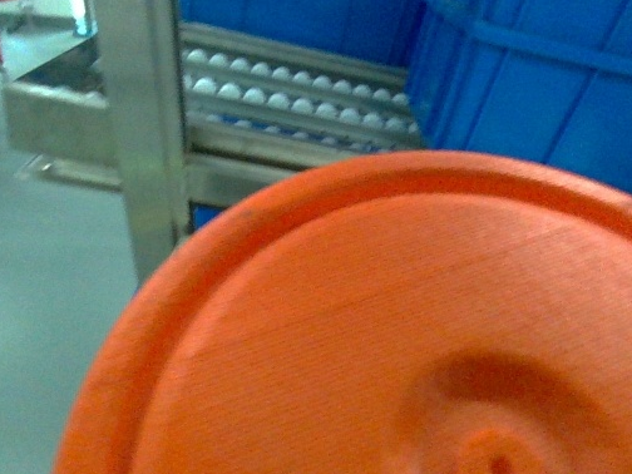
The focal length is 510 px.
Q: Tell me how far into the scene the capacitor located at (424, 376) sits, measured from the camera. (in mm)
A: 81 millimeters
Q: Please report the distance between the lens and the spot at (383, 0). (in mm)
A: 970 millimeters
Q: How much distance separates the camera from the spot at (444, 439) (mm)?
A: 78 millimeters
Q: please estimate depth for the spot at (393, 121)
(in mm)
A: 803 millimeters
